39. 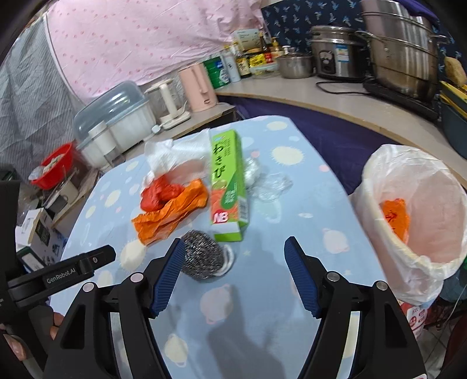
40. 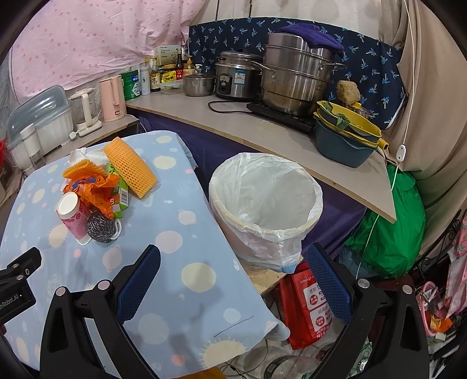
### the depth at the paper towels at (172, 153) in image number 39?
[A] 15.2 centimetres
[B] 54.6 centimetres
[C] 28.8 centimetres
C

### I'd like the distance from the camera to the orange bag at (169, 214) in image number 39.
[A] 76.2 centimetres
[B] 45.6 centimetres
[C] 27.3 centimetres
C

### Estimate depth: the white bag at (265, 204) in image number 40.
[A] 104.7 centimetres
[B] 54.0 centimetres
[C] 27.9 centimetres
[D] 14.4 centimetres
B

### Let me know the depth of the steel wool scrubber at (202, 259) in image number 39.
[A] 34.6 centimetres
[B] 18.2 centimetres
B

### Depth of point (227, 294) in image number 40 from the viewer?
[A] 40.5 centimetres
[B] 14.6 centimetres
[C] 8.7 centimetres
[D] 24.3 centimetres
D

